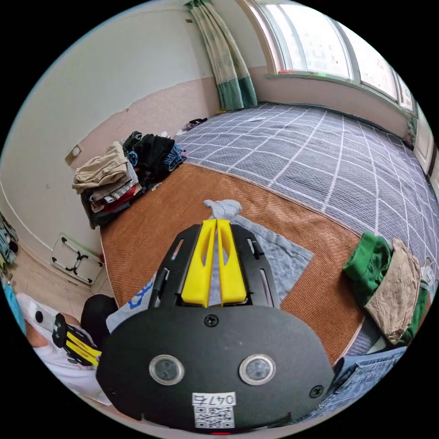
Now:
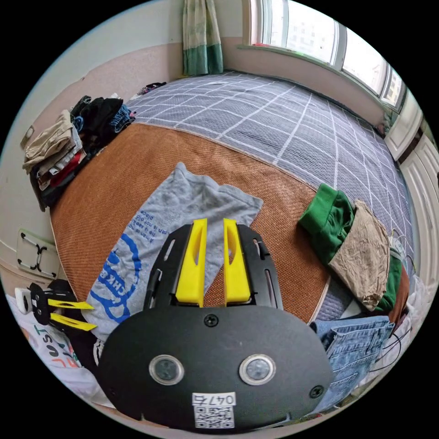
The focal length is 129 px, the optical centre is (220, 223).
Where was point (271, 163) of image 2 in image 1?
[320, 210]
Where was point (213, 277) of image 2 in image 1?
hidden
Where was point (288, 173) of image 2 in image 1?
[335, 221]
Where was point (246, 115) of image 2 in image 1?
[291, 156]
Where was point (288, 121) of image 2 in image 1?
[330, 158]
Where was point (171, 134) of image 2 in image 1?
[225, 179]
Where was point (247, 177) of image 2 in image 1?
[299, 227]
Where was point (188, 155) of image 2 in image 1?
[243, 203]
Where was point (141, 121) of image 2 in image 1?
[192, 162]
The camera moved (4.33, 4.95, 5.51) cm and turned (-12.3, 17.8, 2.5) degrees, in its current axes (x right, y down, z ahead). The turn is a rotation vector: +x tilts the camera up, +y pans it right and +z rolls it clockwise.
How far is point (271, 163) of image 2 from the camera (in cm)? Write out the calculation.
Same point in image 1: (320, 210)
Lens distortion: too large to triangulate
Depth ≈ 34.7 cm
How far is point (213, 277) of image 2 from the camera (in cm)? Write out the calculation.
Same point in image 1: hidden, so can't triangulate
Depth ≈ 24.7 cm
